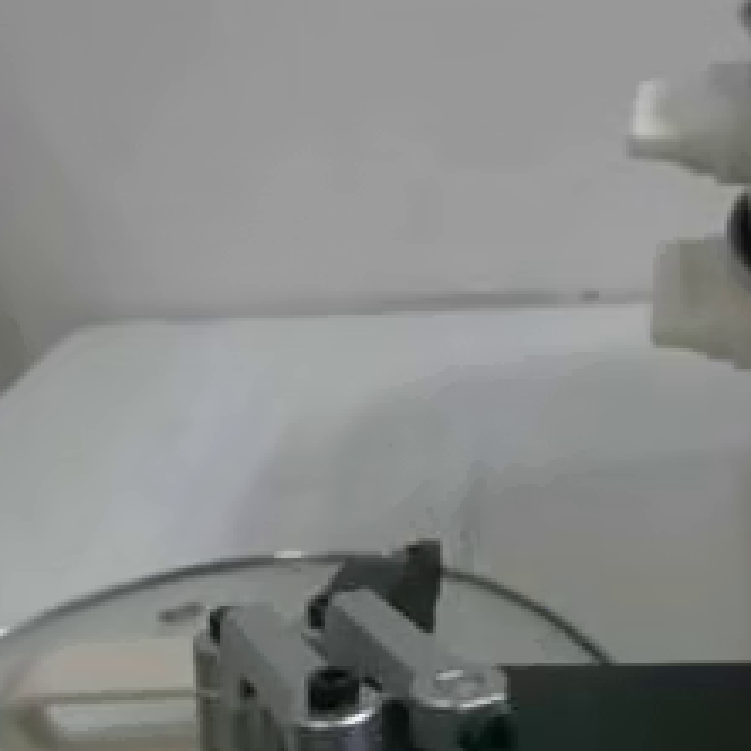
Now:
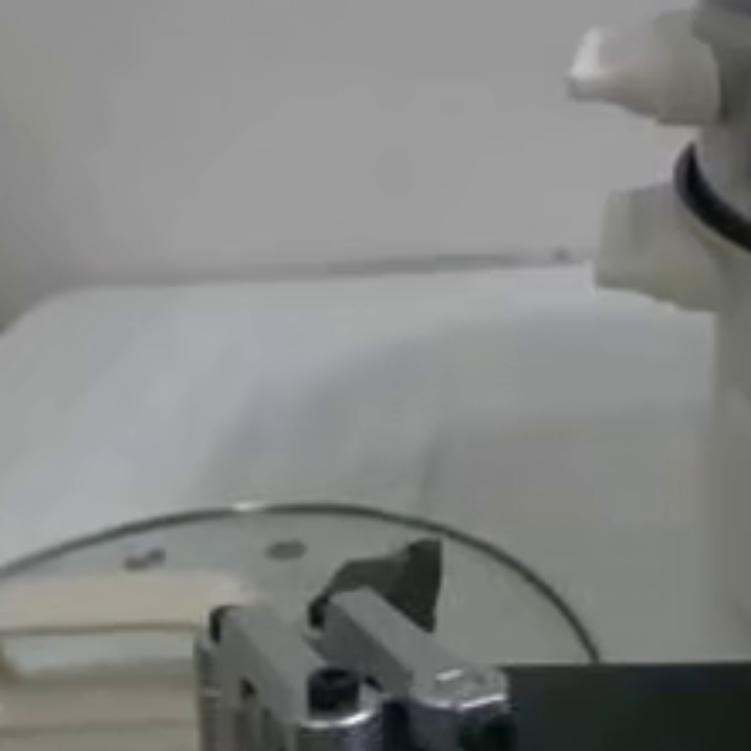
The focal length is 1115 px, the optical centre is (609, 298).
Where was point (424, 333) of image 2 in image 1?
[455, 374]
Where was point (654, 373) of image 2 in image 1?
[690, 420]
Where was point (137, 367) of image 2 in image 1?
[166, 405]
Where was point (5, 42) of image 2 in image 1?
[37, 76]
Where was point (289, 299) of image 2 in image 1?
[318, 337]
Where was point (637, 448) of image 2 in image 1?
[676, 498]
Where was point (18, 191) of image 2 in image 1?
[47, 224]
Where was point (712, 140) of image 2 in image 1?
out of view
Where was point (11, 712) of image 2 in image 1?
out of view
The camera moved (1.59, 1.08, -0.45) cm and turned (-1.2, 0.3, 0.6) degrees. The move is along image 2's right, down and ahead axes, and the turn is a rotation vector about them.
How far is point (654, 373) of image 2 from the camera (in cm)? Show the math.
In image 1: (690, 420)
Lens distortion: small
With the camera's turn undone = (690, 420) rotated by (1.2, -0.3, -0.6) degrees = (685, 396)
Shift in x = 685 - 654 = 31 px
Pixels from centre = 685 - 609 = 76 px
Depth = (focal length * move right - pixels from centre * move ahead) / shift = (1115 * 1.59 - 76 * (-0.45)) / 31 = (1772.85 - (-34.2)) / 31 = 1807.05 / 31 = 58.3 cm
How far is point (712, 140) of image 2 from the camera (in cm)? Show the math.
In image 1: out of view, so can't triangulate
Depth ~ 34.0 cm
